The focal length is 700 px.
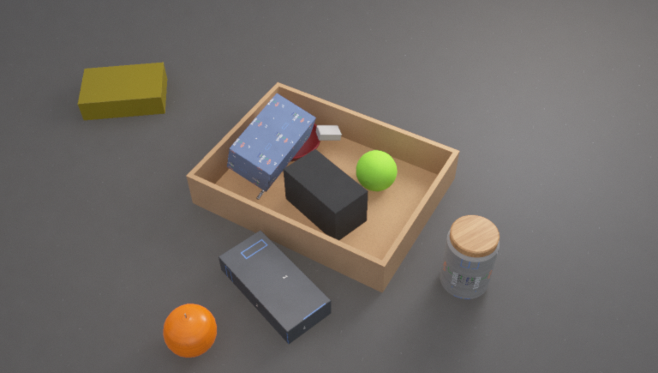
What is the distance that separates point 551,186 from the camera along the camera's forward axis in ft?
4.347

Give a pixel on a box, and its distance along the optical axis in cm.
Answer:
(270, 142), 126.3 cm

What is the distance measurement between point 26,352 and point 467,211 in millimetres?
788

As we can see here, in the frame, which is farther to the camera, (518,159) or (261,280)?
(518,159)

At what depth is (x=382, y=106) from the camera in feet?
4.864

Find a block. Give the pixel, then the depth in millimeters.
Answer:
(328, 133), 1353 millimeters

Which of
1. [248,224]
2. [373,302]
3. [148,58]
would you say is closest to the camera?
[373,302]

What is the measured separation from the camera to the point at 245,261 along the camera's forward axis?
3.831 feet

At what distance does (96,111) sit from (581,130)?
1.000 m

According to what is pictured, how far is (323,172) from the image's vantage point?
123.8 cm

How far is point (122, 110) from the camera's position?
145.5 cm

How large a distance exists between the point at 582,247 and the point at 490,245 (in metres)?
0.252

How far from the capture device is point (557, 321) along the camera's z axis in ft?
3.701

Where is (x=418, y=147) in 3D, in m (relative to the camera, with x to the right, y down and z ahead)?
(0.170, -0.073, 1.323)

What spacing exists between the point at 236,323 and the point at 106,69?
685mm

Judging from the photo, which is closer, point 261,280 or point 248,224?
point 261,280

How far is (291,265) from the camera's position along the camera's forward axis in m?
1.161

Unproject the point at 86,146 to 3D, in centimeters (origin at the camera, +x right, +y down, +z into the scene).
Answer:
(-49.1, -8.2, 141.3)

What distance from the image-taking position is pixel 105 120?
1465 millimetres
